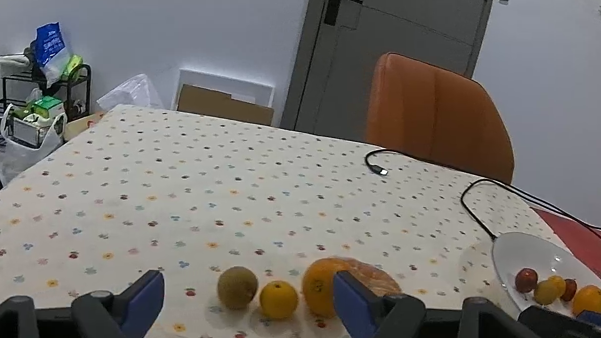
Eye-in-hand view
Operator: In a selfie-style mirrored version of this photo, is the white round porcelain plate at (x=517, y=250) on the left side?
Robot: yes
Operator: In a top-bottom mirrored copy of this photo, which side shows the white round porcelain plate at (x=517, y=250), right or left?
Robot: right
